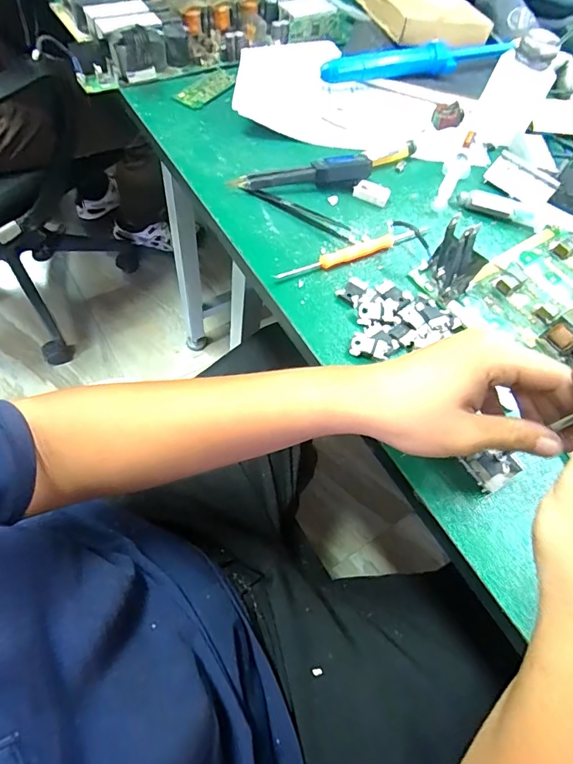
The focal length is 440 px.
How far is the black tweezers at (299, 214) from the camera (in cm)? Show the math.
Opposite edges: (253, 190), (355, 242)
Physical span parallel to the image plane ≈ 11.0 cm
Span in pixels = √((355 - 253)² + (242 - 190)²) = 114 px
Distance from the camera = focal length · physical span / span in pixels = 440 · 11.0 / 114 = 42.5 cm
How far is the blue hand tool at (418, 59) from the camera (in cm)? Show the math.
Opposite edges: (324, 63), (511, 49)
Physical span parallel to the image plane ≈ 23.9 cm
Span in pixels = √((511 - 324)² + (63 - 49)²) = 188 px
Distance from the camera = focal length · physical span / span in pixels = 440 · 23.9 / 188 = 55.9 cm
